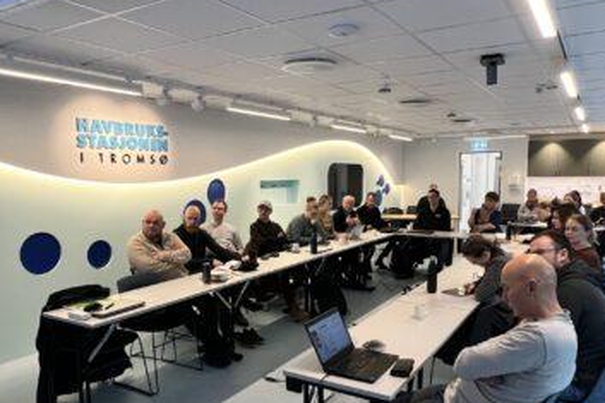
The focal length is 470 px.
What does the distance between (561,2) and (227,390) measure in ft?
12.2

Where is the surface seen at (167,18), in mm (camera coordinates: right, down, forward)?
(-896, -1193, 3257)

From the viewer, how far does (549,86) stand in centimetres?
574

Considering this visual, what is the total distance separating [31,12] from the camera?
3124 millimetres

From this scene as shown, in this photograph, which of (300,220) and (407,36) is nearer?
(407,36)

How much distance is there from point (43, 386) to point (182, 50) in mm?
2860

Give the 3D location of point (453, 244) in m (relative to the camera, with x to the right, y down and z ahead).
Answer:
(2.50, 0.75, 7.64)

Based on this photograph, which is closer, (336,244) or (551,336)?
(551,336)

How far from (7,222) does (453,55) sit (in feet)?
14.7

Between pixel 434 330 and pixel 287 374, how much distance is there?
1.12m

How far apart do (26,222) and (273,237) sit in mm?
2840

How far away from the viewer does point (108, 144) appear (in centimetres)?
553

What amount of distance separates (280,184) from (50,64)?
4759 mm

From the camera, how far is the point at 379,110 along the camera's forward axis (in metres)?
7.78

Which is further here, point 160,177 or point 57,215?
point 160,177

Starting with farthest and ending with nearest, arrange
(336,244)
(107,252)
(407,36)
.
(336,244), (107,252), (407,36)

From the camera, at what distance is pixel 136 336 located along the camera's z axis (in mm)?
3783

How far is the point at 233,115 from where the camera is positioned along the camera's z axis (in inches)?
290

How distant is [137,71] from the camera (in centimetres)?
486

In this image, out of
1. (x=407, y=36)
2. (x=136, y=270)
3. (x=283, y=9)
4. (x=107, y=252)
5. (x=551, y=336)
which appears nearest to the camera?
(x=551, y=336)

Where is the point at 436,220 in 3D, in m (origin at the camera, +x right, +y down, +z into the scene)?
(2.38, 0.38, 8.25)

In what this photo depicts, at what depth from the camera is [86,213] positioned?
5.30 metres

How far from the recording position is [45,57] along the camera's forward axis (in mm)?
4259
